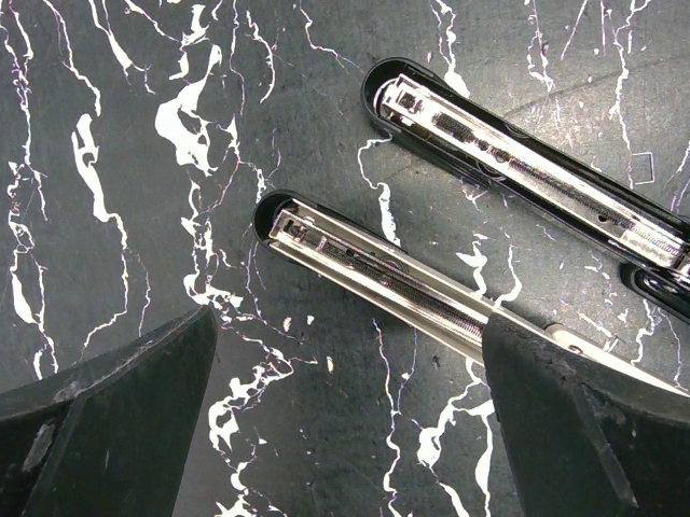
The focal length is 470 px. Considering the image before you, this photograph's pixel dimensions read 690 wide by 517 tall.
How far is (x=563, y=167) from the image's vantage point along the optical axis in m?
0.176

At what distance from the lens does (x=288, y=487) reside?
0.792 feet

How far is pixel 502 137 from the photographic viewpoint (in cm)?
17.8

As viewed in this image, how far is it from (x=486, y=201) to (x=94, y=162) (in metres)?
0.190

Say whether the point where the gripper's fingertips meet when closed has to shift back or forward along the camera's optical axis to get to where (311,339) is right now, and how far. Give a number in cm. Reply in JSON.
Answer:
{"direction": "forward", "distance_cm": 7.8}

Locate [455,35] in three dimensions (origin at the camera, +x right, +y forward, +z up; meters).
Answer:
(0.047, 0.199, 0.096)

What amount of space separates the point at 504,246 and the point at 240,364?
0.140m

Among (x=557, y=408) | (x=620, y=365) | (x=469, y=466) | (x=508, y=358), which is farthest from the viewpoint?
(x=469, y=466)

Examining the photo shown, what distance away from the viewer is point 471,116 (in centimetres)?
17.9

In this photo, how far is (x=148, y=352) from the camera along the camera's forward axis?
10.4 cm

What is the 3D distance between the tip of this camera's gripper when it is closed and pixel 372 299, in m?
0.054

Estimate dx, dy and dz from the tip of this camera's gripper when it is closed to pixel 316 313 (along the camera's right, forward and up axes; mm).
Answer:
(-14, 76, -8)

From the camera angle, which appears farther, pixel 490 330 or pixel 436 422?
pixel 436 422

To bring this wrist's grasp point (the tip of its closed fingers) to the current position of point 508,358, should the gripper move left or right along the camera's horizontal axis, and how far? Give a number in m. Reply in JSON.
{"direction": "right", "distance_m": 0.043}

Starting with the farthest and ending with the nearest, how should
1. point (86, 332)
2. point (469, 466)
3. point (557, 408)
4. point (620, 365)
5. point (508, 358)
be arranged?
point (86, 332) → point (469, 466) → point (620, 365) → point (508, 358) → point (557, 408)

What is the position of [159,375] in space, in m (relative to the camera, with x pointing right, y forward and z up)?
(-0.043, 0.107, -0.027)

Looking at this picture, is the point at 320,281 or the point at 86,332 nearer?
the point at 320,281

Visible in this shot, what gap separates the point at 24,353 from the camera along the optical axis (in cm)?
25.3

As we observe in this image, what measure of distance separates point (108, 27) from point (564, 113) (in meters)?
0.212

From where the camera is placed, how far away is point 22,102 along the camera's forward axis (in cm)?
23.2

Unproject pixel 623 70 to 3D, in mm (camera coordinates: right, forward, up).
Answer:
(116, 191, 78)

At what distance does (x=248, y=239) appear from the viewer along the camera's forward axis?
0.739 ft

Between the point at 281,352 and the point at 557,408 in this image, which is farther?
the point at 281,352

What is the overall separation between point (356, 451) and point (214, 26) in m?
0.214

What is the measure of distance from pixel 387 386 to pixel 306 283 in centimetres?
6.3

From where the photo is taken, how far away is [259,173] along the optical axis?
0.721 ft
